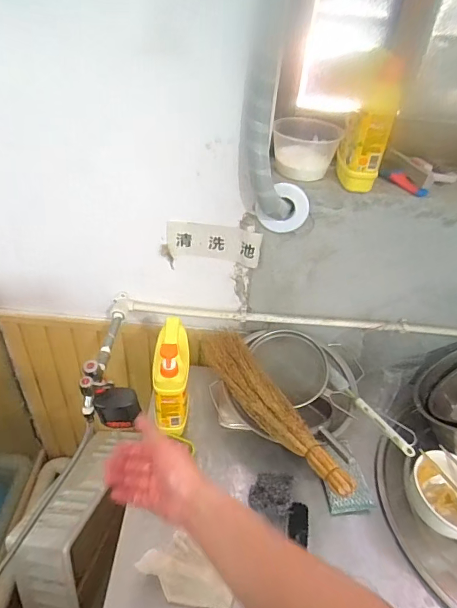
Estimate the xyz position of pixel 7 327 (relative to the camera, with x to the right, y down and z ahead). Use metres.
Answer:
(-0.550, 0.057, 1.058)

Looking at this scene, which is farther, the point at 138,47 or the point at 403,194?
the point at 403,194

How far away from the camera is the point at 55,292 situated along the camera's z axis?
3.300 feet

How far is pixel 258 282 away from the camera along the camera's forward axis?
0.951 meters

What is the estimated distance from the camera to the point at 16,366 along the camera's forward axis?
3.785 ft

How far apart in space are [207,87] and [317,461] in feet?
2.217

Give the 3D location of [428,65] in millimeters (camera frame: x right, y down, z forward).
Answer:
(375, -449, 798)

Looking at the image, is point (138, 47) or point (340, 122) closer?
point (138, 47)

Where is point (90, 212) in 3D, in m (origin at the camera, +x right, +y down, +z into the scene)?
(-0.291, -0.194, 0.897)

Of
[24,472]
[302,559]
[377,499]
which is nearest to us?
[302,559]

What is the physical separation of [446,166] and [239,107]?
433mm

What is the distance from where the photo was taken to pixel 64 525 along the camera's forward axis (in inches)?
37.38

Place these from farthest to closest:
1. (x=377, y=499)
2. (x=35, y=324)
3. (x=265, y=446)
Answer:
1. (x=35, y=324)
2. (x=265, y=446)
3. (x=377, y=499)

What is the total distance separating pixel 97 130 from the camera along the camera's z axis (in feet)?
2.614

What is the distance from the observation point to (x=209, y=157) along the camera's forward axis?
784 millimetres

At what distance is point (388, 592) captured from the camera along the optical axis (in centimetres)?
69.5

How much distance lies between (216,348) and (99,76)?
1.841 ft

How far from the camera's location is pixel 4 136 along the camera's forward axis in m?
0.785

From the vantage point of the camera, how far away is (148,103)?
0.758 m

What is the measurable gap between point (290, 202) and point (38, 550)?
2.937 feet

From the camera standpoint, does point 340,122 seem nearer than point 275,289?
Yes

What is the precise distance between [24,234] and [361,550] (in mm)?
899

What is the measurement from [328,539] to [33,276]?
823mm
